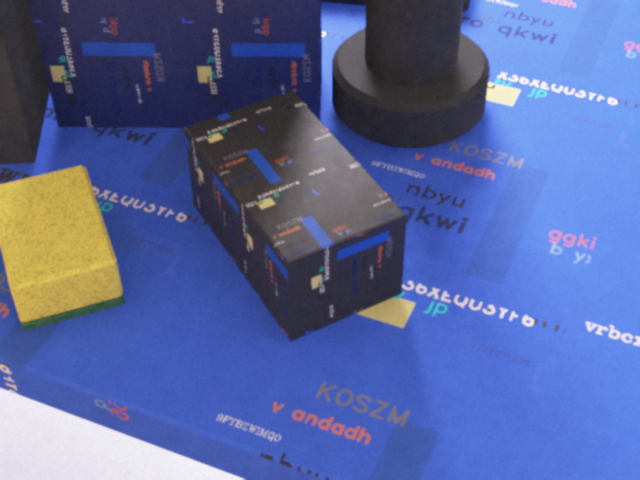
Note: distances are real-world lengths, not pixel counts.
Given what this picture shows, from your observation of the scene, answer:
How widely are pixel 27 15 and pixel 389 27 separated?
0.747ft

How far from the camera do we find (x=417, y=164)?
661 mm

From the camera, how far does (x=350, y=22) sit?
0.777 meters

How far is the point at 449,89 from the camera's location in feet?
2.158

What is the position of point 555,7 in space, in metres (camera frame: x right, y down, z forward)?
(0.176, -0.173, 0.788)

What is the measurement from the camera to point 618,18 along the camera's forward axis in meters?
0.777

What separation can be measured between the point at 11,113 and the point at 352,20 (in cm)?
26.7

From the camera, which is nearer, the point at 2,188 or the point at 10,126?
the point at 2,188

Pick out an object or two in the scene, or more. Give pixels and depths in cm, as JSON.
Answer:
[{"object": "sponge", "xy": [57, 249], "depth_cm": 56.0}]

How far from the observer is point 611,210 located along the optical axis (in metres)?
0.629

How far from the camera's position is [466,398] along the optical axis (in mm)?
531

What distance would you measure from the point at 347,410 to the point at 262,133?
0.535 feet

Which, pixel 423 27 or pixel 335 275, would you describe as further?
pixel 423 27

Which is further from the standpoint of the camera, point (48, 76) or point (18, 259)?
point (48, 76)

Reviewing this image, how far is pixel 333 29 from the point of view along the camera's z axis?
0.770 metres

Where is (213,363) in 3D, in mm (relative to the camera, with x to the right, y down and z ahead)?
(-55, 64, 548)

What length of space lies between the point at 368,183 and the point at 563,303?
0.126 meters

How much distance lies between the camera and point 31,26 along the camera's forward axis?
67.4 centimetres
